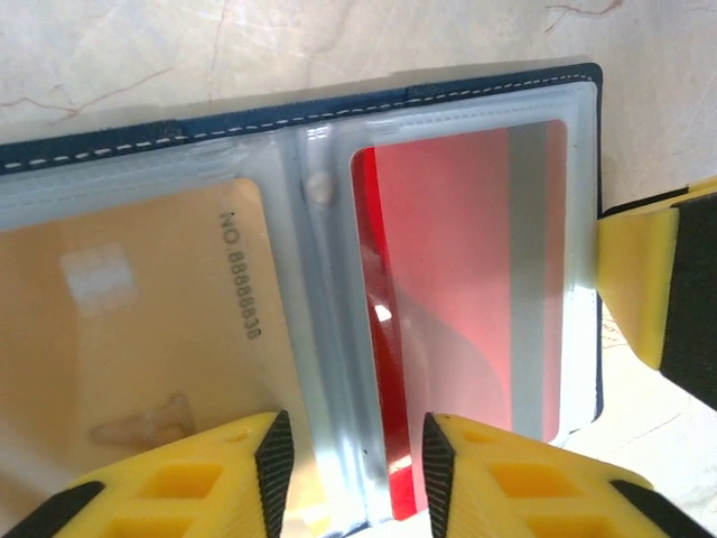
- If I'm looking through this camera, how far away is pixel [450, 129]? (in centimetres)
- 9.0 cm
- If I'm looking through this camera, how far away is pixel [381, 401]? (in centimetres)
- 9.8 cm
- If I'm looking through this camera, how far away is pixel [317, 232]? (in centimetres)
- 8.7 cm
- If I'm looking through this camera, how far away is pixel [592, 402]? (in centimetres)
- 13.0 cm
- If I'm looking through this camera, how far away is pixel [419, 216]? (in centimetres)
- 9.0 cm
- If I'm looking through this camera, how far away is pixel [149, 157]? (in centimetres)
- 7.6 cm
